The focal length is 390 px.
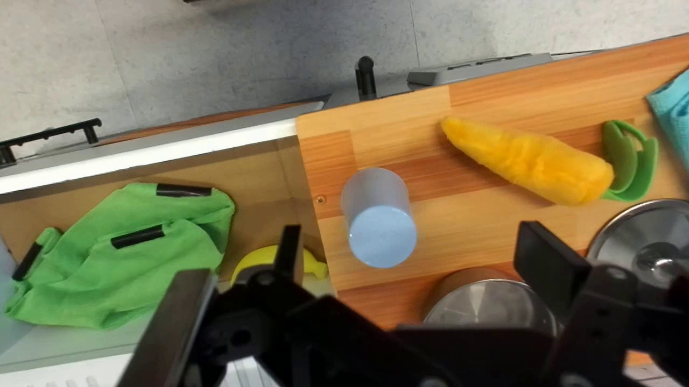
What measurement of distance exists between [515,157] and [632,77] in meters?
0.105

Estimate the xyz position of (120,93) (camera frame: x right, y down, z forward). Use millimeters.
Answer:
(-478, -214, 846)

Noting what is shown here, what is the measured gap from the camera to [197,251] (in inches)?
14.68

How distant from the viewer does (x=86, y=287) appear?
388 mm

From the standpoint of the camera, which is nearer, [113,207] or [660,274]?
[660,274]

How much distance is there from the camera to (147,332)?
9.1 cm

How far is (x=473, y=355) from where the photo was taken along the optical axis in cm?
8.7

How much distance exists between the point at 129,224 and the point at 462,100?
1.073ft

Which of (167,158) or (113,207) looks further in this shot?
(113,207)

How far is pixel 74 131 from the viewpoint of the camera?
70.8 cm

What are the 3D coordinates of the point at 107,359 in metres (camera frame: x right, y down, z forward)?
(-0.199, 0.140, 0.333)

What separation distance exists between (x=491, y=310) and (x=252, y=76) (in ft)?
2.266

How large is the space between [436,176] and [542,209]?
0.080m

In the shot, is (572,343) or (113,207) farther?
(113,207)

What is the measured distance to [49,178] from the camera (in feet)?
1.037

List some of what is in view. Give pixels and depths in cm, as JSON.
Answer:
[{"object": "blue cloth", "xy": [673, 105], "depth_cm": 25.5}, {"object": "cup", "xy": [379, 217], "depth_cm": 21.8}]

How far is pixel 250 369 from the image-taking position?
1.123 ft

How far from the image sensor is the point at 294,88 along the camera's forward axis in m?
0.827
